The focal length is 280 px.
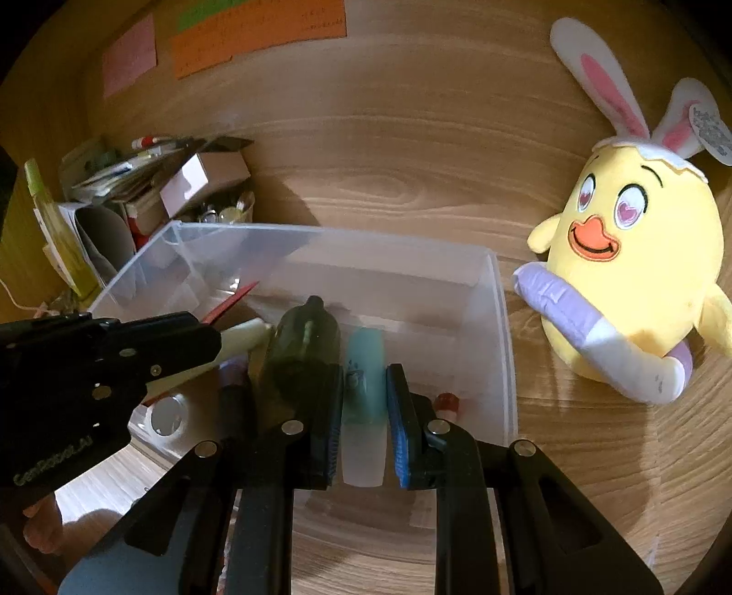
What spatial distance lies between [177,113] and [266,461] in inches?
14.68

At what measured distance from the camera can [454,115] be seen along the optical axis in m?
0.19

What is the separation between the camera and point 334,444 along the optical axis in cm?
7.9

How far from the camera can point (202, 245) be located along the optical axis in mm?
210

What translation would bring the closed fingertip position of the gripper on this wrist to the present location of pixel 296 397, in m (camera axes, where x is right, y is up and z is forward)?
(-0.033, -0.009, 0.003)

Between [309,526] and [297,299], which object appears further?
[297,299]

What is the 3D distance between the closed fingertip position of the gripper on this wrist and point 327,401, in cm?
3.9

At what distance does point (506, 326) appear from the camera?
4.70 inches

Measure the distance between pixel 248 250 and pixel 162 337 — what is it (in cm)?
12.0

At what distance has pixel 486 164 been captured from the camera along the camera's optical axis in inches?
8.35

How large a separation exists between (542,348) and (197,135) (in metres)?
0.42

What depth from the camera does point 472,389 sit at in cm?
14.6

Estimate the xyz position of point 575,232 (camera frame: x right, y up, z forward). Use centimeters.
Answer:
(14.2, 4.7, 14.3)

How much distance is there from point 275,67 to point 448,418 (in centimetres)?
31.7

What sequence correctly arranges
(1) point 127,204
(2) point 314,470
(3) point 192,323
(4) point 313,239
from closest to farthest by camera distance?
(2) point 314,470
(3) point 192,323
(4) point 313,239
(1) point 127,204

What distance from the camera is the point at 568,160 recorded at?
0.18 m

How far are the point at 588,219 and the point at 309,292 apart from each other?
8.32 inches

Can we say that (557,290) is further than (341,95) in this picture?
No

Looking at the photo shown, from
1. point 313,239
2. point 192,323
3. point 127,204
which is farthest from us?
point 127,204

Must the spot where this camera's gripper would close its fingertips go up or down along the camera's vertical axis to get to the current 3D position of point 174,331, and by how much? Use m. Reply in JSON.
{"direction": "up", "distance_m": 0.024}

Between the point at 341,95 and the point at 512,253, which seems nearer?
the point at 341,95

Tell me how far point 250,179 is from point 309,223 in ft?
0.28

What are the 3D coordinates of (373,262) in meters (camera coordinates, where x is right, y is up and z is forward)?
(0.008, 0.027, 0.186)

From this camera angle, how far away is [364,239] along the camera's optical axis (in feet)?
0.57

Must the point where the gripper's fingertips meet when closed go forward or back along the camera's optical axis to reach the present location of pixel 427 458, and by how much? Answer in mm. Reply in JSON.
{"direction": "back", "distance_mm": 60}

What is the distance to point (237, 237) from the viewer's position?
0.640ft

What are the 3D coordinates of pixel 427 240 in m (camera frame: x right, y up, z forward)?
(0.041, 0.038, 0.168)
